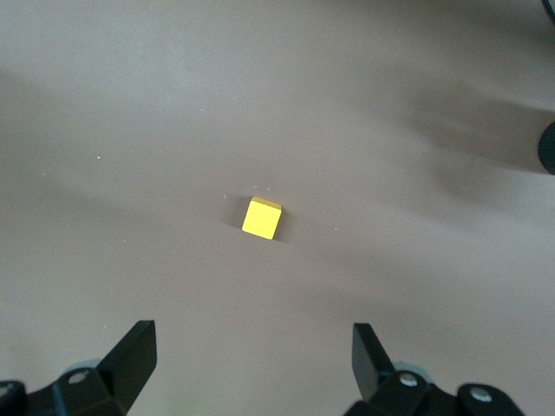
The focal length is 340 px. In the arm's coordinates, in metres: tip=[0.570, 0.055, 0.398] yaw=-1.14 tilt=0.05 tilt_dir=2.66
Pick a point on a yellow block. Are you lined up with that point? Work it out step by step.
Yellow block: at (263, 212)
Where the gripper would land: (279, 214)
Error right in the image ≈ -0.025 m
Error up in the image ≈ 0.004 m
Image right, in the arm's axes = (cos(yaw), sin(yaw)) = (cos(-1.14), sin(-1.14)) = (0.418, -0.909)
Image up, in the arm's axes = (-sin(yaw), cos(yaw)) = (0.909, 0.418)
Move = error right × image right + error up × image up = -0.025 × (0.418, -0.909) + 0.004 × (0.909, 0.418) = (-0.007, 0.024) m
Goal = tip + move = (0.570, 0.055) + (-0.007, 0.024) = (0.563, 0.079) m
Length of the move = √((-0.007)² + 0.024²) = 0.025 m
Lined up (within 0.02 m)? 0.025 ≥ 0.02, so no
